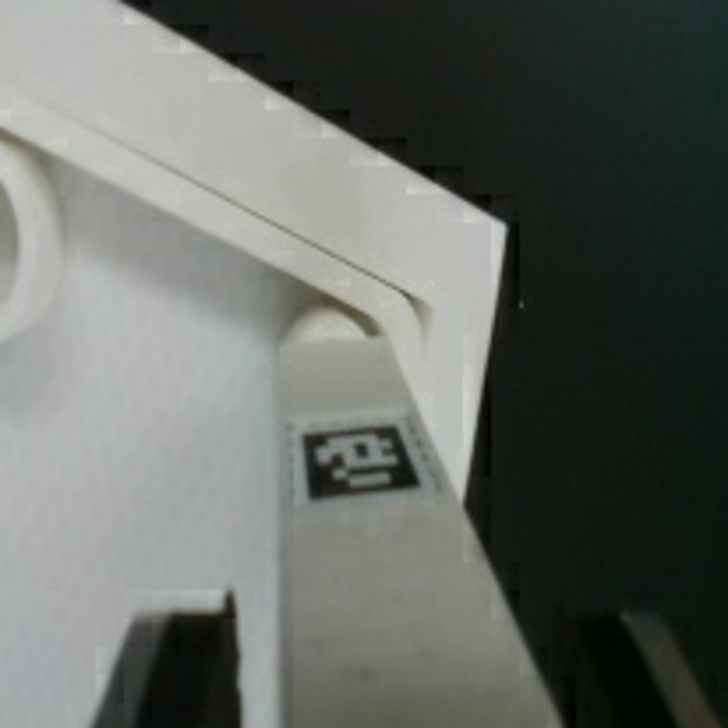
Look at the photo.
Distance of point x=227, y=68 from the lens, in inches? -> 6.2 inches
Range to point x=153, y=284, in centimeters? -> 18.2 centimeters
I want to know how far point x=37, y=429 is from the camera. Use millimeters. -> 178 millimeters
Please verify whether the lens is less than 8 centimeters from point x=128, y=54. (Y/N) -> N
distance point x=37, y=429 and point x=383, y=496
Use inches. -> 5.5 inches
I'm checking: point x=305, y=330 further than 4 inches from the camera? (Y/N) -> Y
